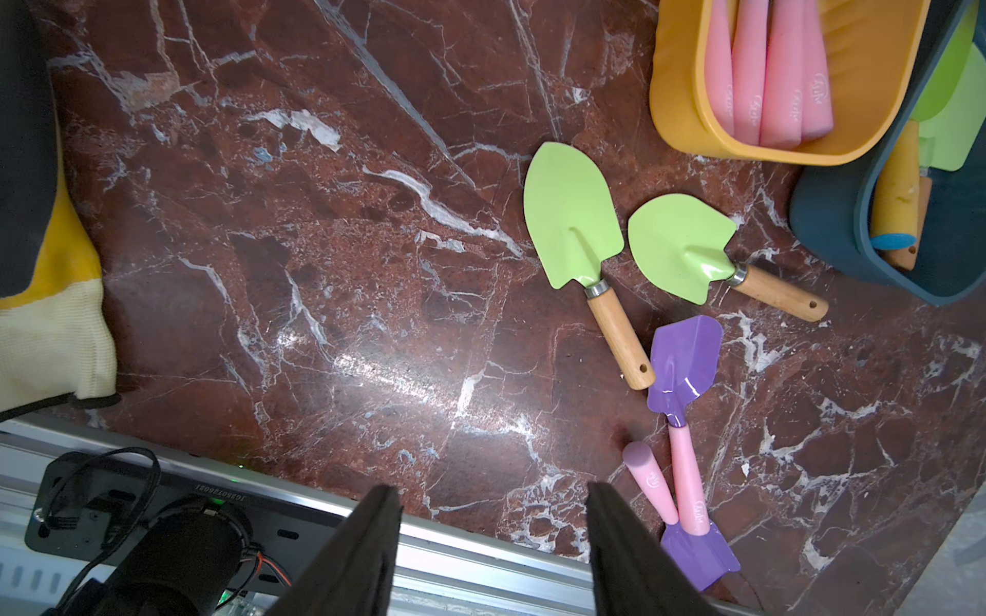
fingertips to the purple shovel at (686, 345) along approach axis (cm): 19
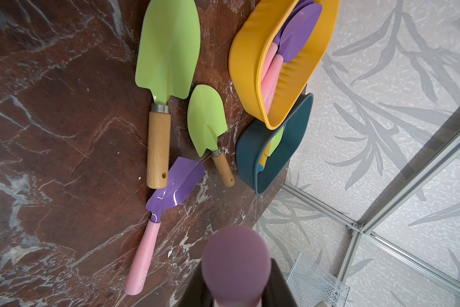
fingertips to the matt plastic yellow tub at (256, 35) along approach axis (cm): 21
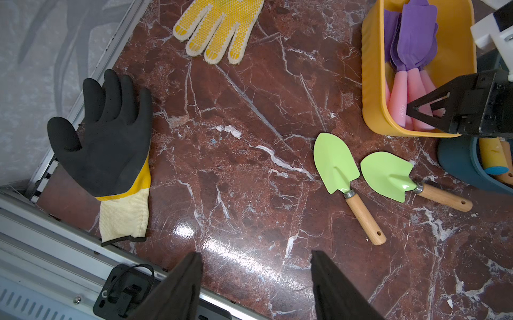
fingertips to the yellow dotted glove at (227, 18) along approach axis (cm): 32
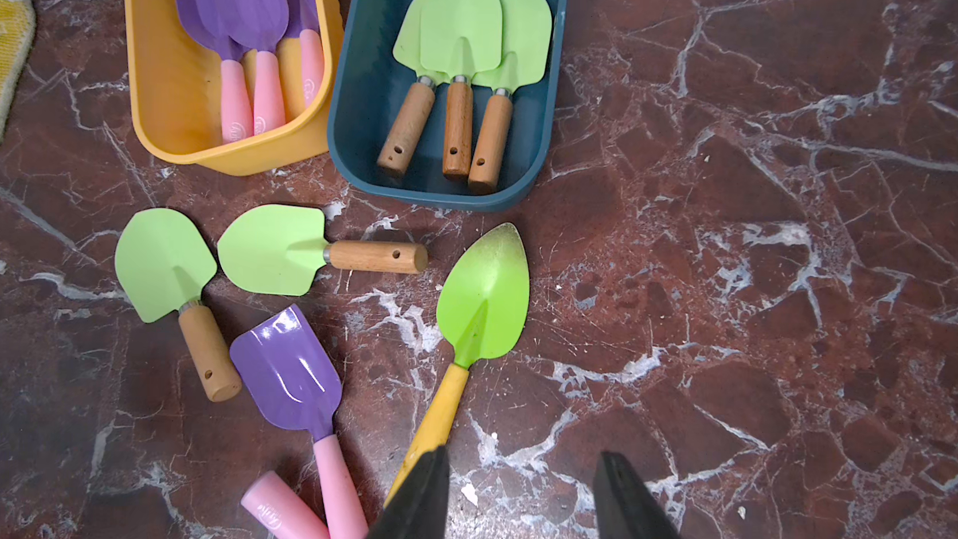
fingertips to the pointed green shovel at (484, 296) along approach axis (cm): 21
